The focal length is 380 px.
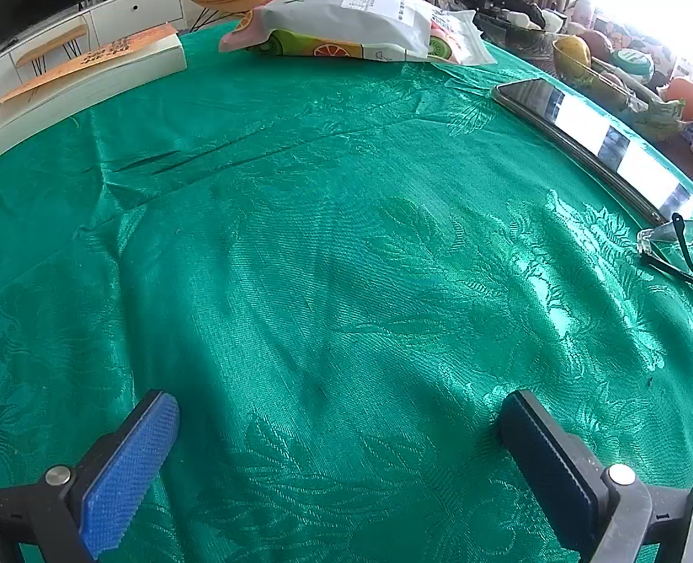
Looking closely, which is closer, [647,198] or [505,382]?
[505,382]

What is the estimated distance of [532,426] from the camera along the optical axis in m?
0.087

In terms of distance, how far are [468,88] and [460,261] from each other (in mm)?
174

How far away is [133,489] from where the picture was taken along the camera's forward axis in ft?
0.239

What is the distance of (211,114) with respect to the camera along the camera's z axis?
0.709 feet

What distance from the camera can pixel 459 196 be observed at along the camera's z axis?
0.169m

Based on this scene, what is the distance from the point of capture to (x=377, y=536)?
0.289 feet

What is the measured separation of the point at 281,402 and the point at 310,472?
0.024 metres

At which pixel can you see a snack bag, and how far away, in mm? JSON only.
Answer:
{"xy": [356, 23], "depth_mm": 239}

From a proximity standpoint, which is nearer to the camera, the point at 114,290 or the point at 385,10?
the point at 114,290

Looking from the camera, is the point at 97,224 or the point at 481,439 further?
the point at 97,224

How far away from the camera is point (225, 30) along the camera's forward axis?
33.9cm

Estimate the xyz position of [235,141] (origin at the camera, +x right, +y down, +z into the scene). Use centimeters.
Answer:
(-6.2, -7.9, 19.6)

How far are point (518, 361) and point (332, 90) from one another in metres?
0.204

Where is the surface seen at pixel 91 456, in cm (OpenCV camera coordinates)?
(-6.0, 4.2, 6.8)

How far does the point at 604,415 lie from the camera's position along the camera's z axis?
0.107 m

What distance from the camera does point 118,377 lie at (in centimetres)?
11.4

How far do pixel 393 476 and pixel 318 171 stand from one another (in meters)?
0.138
